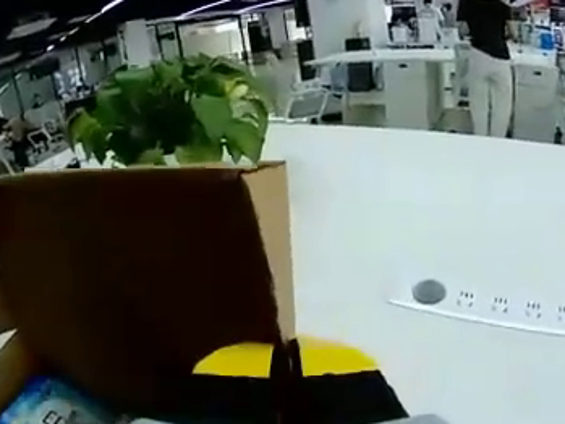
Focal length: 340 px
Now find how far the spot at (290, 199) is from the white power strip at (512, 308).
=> 40.3 cm
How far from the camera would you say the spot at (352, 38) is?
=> 465.1 cm
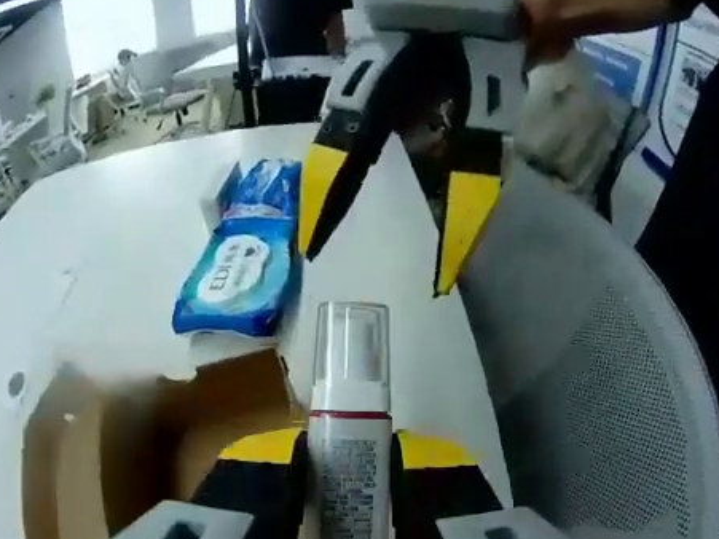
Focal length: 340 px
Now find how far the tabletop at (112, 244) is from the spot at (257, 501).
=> 54.8 cm
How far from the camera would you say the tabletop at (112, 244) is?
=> 44.2 cm
